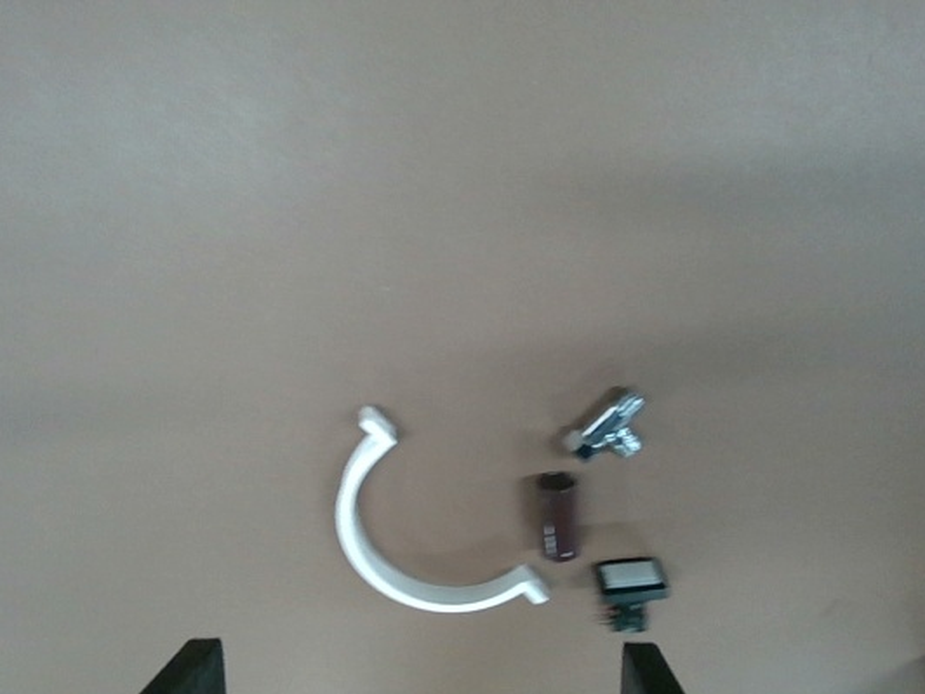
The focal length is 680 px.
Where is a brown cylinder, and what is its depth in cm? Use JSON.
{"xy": [557, 491], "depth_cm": 47.9}
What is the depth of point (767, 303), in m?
0.457
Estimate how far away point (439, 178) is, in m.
0.422
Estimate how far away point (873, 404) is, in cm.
48.6
